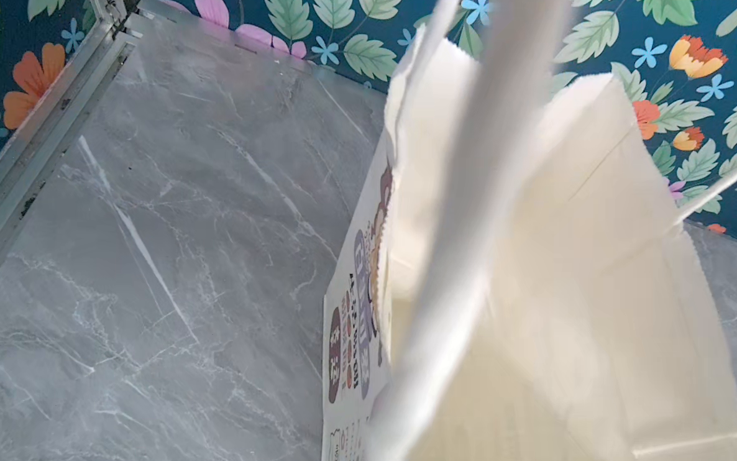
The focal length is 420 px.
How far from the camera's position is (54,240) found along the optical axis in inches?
14.56

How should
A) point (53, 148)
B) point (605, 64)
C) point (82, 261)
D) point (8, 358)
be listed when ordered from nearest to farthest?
point (8, 358) < point (82, 261) < point (53, 148) < point (605, 64)

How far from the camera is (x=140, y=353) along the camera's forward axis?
0.341 meters

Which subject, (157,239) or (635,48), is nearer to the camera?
(157,239)

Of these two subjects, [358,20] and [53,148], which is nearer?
[53,148]

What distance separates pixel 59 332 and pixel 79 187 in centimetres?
11.8

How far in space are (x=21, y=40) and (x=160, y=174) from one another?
0.561 feet

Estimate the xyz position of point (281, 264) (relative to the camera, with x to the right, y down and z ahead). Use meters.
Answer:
(-0.076, 0.032, 0.398)

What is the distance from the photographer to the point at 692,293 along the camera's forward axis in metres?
0.137

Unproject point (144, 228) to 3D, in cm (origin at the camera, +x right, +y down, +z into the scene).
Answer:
(-18.5, 0.2, 38.9)

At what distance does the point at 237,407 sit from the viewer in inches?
13.19

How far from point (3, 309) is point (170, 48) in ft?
0.906

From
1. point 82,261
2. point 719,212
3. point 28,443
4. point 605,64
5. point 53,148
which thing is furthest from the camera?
point 719,212

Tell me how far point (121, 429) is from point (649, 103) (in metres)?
0.601

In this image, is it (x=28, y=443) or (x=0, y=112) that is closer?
(x=28, y=443)

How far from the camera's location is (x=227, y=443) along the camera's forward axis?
32.2cm

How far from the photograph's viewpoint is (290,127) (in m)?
0.473

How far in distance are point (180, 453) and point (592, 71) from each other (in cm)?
52.8

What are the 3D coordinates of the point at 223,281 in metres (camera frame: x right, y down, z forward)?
(-0.121, 0.044, 0.380)

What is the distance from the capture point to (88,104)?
0.439 metres

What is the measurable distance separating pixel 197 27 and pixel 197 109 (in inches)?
4.68

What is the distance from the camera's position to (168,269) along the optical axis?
37.6cm

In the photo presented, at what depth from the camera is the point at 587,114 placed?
0.593 ft
